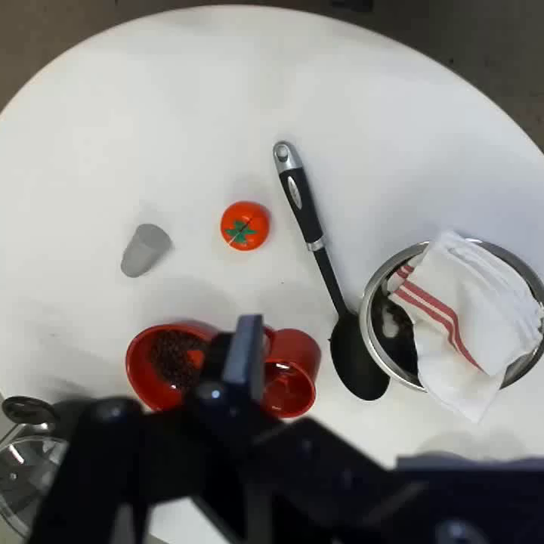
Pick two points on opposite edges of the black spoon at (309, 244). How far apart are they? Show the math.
Physical size ~ 33.4 cm
Opposite edges: (272, 152), (372, 399)
Size in the image = sqrt((372 - 272)**2 + (399 - 152)**2) = 266 px
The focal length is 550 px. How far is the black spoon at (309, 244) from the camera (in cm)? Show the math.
Distance = focal length * physical size / size in the image = 550 * 33.4 / 266 = 69.1 cm
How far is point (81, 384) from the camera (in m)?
0.872
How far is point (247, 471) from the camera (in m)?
0.098
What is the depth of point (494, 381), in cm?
56.2
